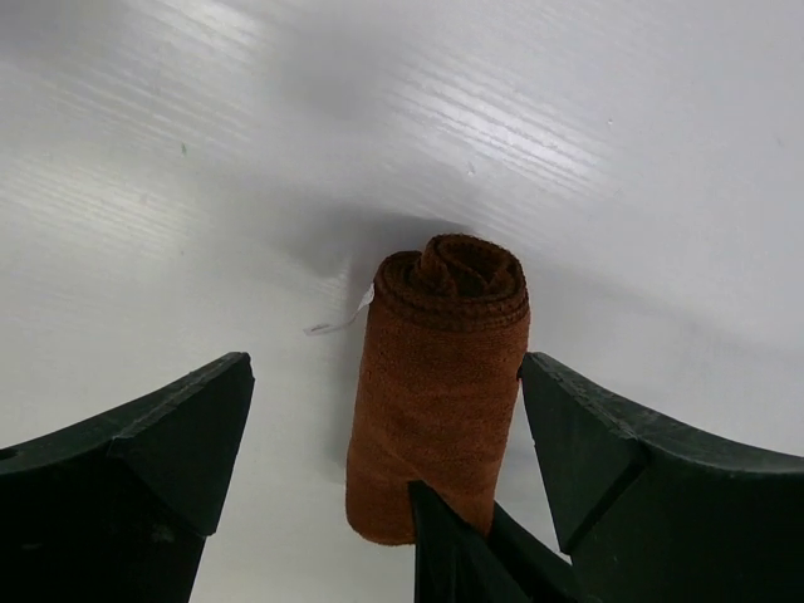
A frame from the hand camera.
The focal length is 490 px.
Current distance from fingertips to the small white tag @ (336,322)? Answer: 9.9 cm away.
